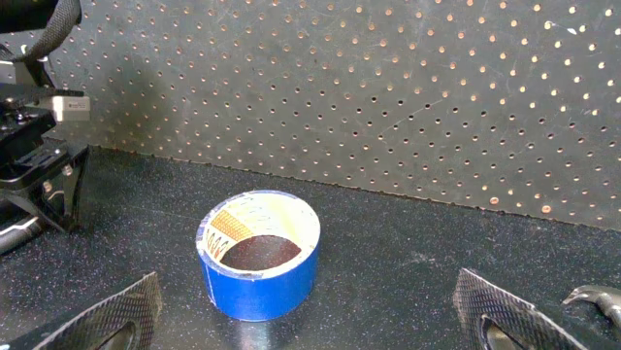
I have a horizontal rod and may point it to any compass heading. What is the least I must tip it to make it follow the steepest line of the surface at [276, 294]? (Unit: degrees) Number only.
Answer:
88
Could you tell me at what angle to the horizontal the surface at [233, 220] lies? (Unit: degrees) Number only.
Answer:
88
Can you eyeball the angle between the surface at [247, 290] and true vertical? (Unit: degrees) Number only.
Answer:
2
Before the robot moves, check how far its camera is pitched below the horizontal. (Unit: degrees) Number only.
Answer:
35
